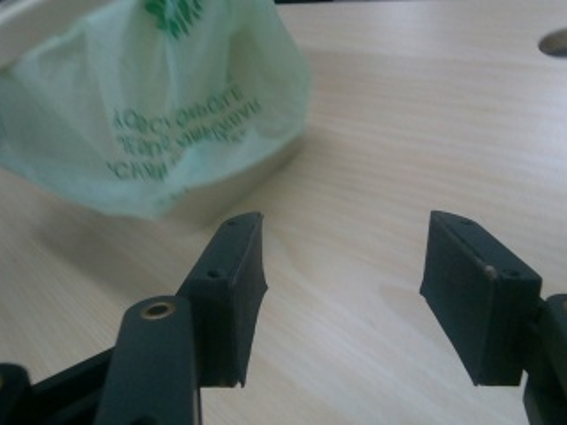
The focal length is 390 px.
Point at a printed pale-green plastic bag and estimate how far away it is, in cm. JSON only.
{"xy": [151, 101], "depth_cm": 18.8}
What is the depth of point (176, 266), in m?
0.264
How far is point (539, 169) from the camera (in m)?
0.229
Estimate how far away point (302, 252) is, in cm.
24.0
